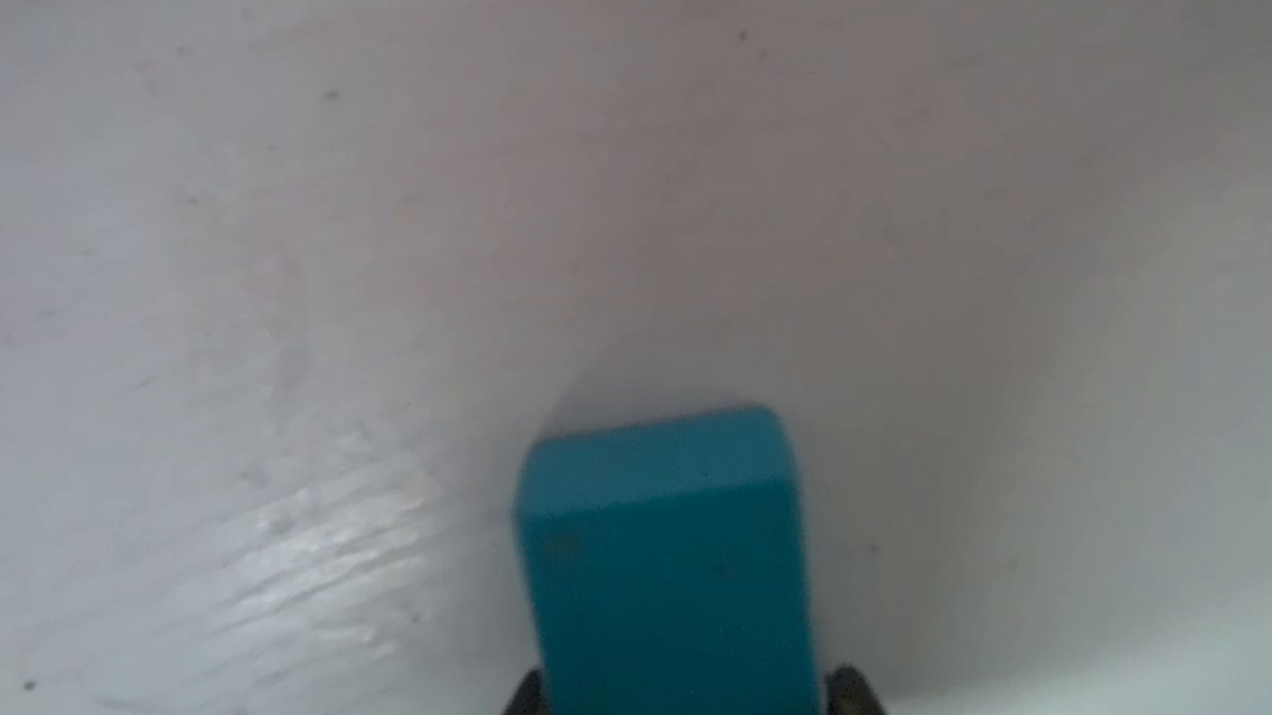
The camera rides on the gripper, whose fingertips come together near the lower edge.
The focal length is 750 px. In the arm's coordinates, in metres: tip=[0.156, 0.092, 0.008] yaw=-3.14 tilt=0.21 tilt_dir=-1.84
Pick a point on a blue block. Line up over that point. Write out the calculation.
Blue block: at (673, 603)
Spot straight below the gripper: (680, 710)
Offset right in the image ≈ -0.002 m
Offset up in the image ≈ 0.023 m
Image right, in the arm's axes = (cos(yaw), sin(yaw)) = (cos(-3.14), sin(-3.14)) = (-1.000, -0.002)
Image up, in the arm's axes = (-sin(yaw), cos(yaw)) = (0.002, -1.000)
Move = offset right × image right + offset up × image up = -0.002 × (-1.000, -0.002) + 0.023 × (0.002, -1.000) = (0.002, -0.023) m
New position = tip + move = (0.156, 0.092) + (0.002, -0.023) = (0.158, 0.069) m
Distance to move = √(0.002² + (-0.023)²) = 0.023 m
Already lined up (within 0.02 m)? 0.023 ≥ 0.02, so no
